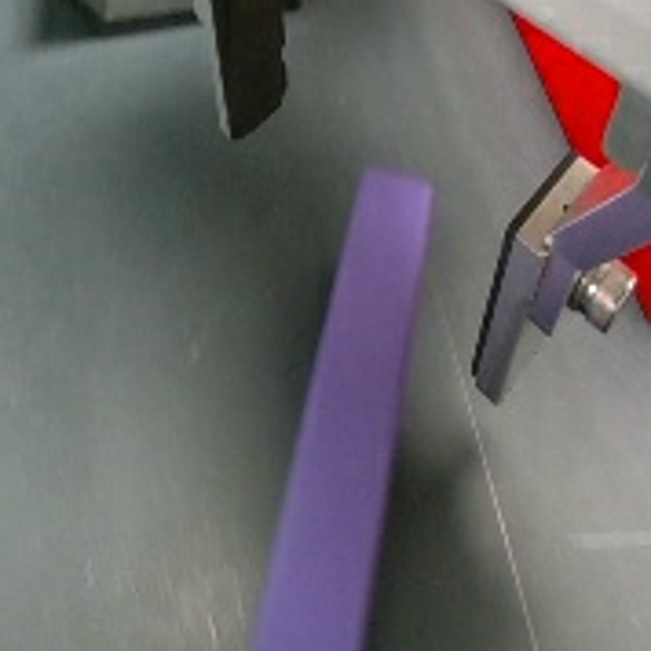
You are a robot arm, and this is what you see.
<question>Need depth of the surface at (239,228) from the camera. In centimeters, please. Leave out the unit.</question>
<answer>19.0</answer>
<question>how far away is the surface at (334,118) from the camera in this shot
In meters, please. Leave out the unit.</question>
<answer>0.212</answer>
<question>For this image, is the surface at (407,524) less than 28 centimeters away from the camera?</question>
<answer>yes</answer>
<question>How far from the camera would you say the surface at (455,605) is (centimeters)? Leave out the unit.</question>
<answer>14.1</answer>
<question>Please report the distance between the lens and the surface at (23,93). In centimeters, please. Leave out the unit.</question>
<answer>21.6</answer>
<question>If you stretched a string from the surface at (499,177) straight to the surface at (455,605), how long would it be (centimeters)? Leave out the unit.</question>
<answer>11.4</answer>
